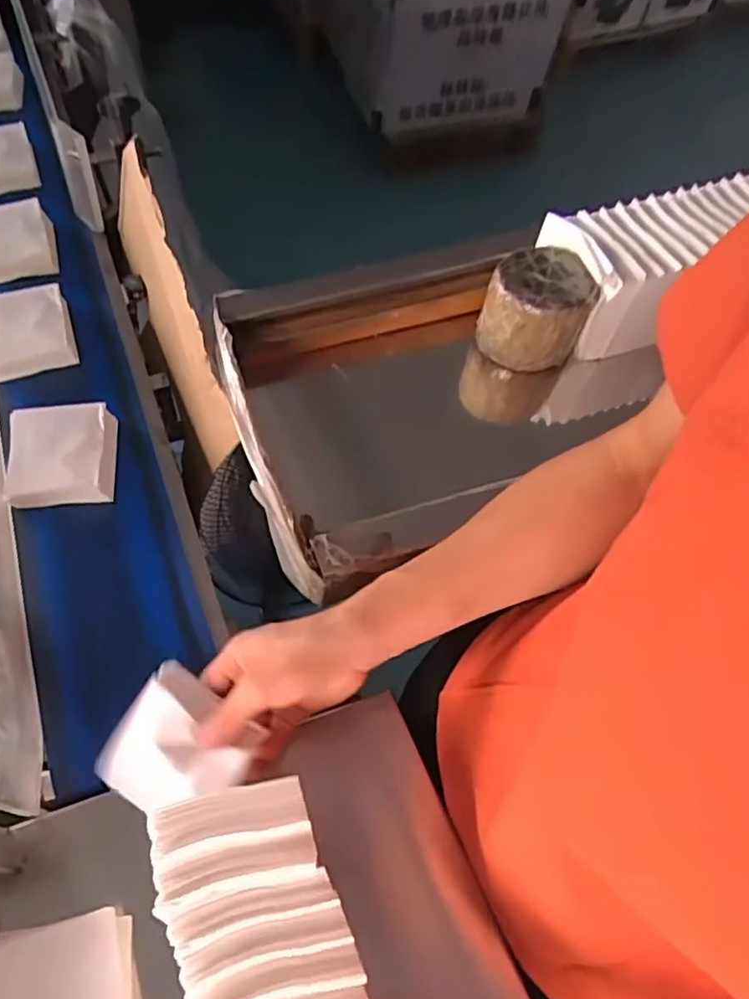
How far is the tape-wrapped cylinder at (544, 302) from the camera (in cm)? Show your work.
Endpoints: (536, 246), (536, 373)
Real size ≈ 11.6 cm
Size in the image = 373 - 246 = 127 px
Focal length ≈ 640 px
Depth = focal length · real size / size in the image = 640 · 11.6 / 127 = 58.5 cm
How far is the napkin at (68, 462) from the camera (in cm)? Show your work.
Endpoints: (8, 456), (116, 456)
Real size ≈ 10.1 cm
Size in the image = 116 - 8 = 108 px
Depth = focal length · real size / size in the image = 640 · 10.1 / 108 = 59.9 cm
